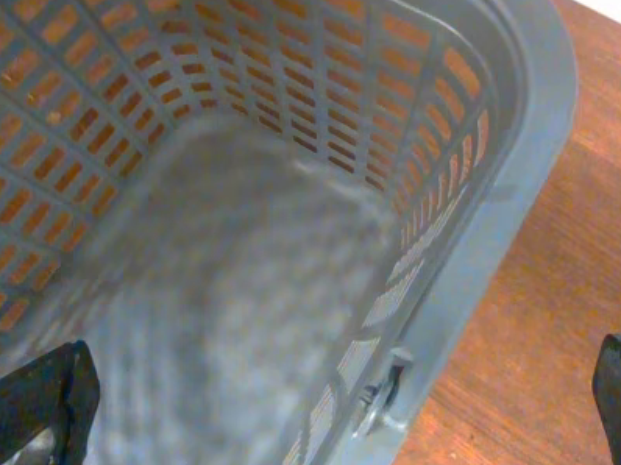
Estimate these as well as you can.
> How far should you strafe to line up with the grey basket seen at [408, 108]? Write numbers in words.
four centimetres to the right
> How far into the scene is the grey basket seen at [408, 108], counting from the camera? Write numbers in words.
thirty-one centimetres
